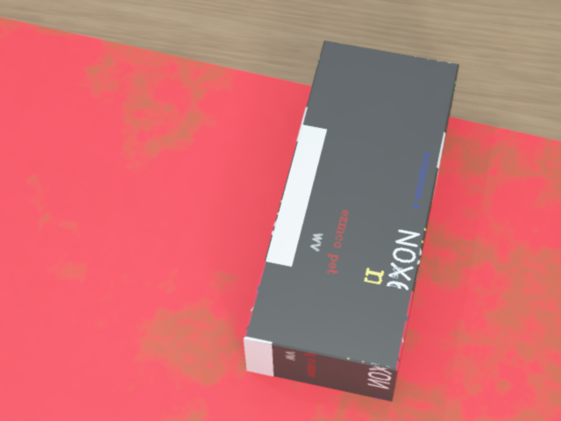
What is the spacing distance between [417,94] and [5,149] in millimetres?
210

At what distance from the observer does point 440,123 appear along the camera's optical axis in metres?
0.595

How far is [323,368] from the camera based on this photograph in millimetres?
551

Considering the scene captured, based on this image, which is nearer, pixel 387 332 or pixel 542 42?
pixel 387 332

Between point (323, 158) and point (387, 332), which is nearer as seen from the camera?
point (387, 332)

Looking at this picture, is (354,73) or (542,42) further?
(542,42)

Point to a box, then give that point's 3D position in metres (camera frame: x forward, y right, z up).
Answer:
(352, 222), at (0.569, 0.033, -0.005)

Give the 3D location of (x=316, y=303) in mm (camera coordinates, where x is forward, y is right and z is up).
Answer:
(550, 16, -41)

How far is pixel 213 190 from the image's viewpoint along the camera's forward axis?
62.3 centimetres

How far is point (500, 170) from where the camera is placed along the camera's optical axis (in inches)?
24.64

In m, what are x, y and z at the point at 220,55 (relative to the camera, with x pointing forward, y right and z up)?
(0.667, -0.032, 0.082)

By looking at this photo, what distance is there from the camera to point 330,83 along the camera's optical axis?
607 millimetres

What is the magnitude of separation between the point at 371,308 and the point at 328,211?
0.052m

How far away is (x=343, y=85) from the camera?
60.6 cm

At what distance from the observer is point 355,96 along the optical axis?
0.603 metres

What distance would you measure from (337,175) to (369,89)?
51 millimetres

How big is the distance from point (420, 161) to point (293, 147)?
78mm

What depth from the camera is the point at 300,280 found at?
555mm
